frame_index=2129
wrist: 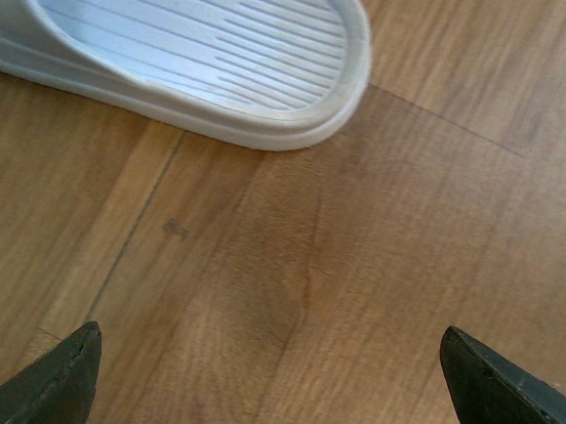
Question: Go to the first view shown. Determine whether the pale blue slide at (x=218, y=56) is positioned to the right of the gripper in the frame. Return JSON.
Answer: {"result": false}

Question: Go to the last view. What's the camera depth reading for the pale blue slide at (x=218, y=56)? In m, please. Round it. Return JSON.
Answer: {"result_m": 0.19}

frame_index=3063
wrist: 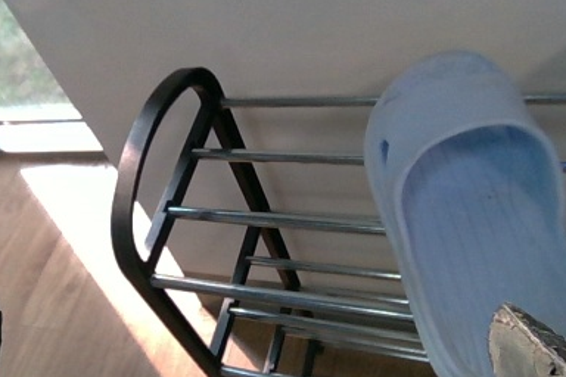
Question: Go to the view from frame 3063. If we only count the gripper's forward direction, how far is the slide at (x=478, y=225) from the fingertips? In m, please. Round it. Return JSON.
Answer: {"result_m": 0.19}

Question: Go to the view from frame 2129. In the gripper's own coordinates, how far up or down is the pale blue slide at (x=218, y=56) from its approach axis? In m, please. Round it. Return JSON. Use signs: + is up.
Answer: {"up_m": 0.05}

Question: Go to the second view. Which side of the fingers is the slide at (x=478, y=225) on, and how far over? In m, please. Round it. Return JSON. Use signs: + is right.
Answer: {"right_m": 0.14}

